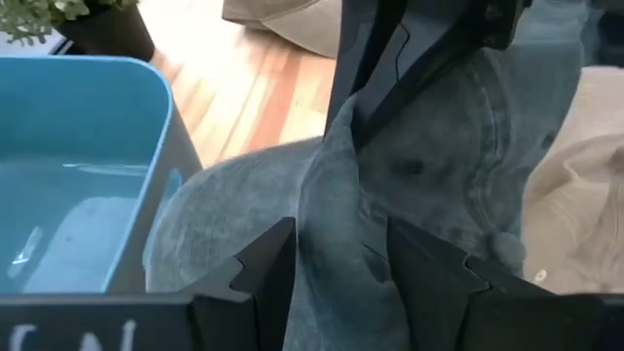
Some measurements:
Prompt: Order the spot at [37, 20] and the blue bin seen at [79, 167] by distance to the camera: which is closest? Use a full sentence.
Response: Depth-wise, of the spot at [37, 20] and the blue bin seen at [79, 167], the nearer is the spot at [37, 20].

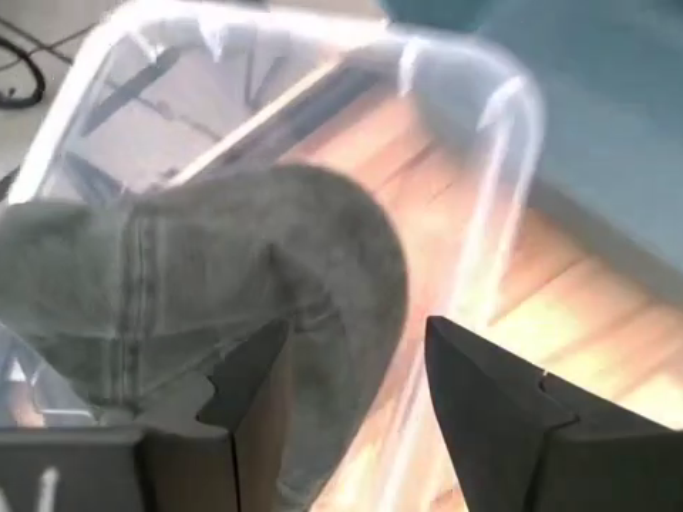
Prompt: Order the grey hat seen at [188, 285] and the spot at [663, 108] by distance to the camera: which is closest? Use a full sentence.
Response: Depth-wise, of the grey hat seen at [188, 285] and the spot at [663, 108], the nearer is the grey hat seen at [188, 285].

